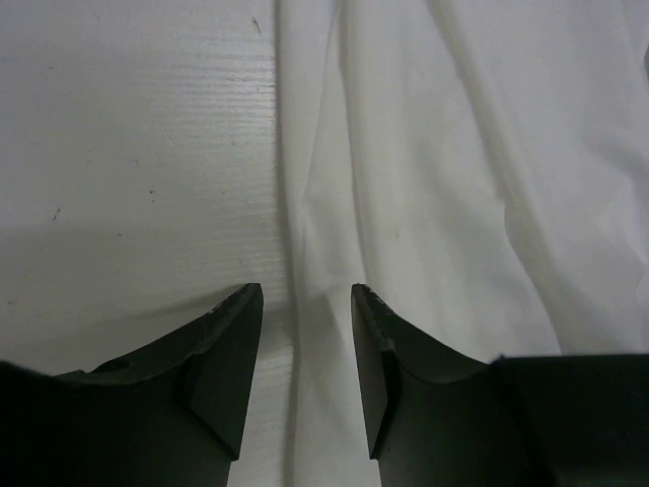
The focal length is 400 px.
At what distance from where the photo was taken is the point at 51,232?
12.7 cm

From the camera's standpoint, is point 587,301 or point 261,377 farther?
point 587,301

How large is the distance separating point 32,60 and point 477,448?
150mm

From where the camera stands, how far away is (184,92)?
13.4 cm

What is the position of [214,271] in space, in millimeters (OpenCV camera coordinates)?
(-38, 8, 147)

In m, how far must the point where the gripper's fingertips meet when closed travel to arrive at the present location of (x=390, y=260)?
0.046

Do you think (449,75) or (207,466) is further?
(449,75)

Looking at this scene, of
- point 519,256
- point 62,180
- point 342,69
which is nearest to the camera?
point 62,180

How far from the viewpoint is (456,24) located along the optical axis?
16.7 centimetres

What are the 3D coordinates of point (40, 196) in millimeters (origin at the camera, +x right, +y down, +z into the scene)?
(-88, -17, 124)

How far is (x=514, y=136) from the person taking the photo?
0.188 metres

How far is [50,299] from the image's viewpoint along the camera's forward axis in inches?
5.10

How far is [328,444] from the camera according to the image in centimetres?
17.8

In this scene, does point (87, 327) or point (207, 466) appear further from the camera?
point (87, 327)

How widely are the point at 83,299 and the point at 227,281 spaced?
0.160ft

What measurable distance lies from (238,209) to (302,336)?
0.193 feet

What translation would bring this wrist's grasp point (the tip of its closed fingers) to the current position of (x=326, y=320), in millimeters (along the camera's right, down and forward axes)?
(9, 13, 18)

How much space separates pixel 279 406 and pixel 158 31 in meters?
0.147

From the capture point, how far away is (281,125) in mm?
148

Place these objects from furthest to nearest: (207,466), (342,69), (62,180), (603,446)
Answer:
(342,69) > (62,180) > (207,466) > (603,446)

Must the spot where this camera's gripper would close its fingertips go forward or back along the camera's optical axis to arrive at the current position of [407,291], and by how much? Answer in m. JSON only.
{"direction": "forward", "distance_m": 0.030}

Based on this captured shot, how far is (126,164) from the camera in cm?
13.1

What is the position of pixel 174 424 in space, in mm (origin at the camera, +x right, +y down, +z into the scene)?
(-25, 30, 68)

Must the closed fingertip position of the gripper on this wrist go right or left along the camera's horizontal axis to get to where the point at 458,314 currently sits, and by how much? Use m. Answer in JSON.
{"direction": "right", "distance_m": 0.074}

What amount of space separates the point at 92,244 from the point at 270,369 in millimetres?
82

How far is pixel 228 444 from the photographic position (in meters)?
0.106

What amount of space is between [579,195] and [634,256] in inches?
2.70
